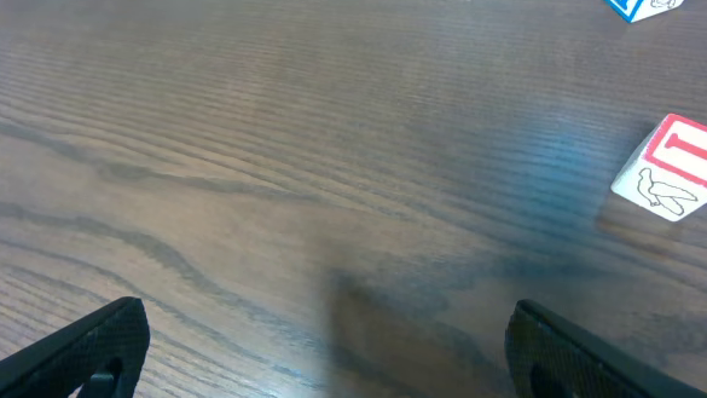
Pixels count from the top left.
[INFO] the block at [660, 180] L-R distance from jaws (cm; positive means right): +14.5
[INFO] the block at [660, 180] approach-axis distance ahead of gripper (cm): 7.9
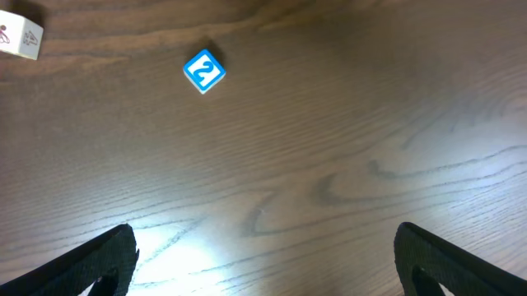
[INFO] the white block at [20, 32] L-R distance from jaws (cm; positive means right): -20.0
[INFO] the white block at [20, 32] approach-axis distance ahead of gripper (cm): 16.6
